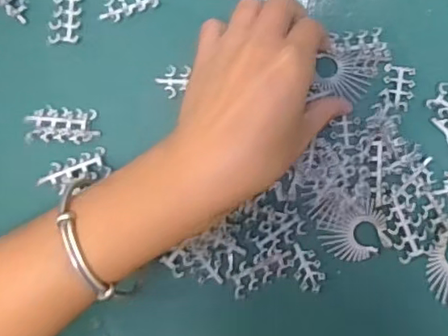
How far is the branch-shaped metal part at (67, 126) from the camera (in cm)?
34.3
